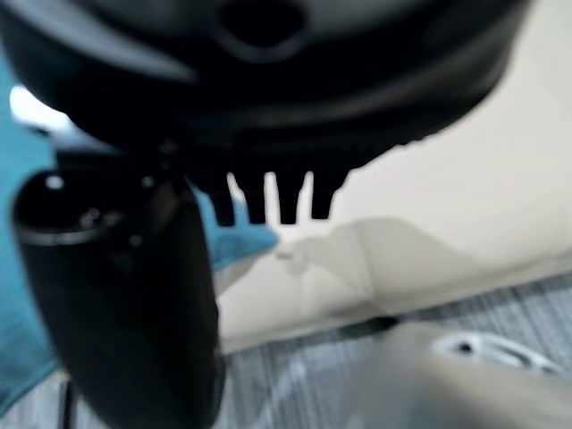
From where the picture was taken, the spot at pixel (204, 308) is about 78 mm away.
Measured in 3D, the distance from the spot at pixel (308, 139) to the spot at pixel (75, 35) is 43 mm.
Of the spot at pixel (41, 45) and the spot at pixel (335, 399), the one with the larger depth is the spot at pixel (335, 399).
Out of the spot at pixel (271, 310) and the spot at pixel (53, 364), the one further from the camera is the spot at pixel (271, 310).
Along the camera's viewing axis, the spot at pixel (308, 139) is 61 mm out.
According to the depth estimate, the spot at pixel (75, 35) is 40 mm from the camera.
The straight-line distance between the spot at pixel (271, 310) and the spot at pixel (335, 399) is 433 mm.
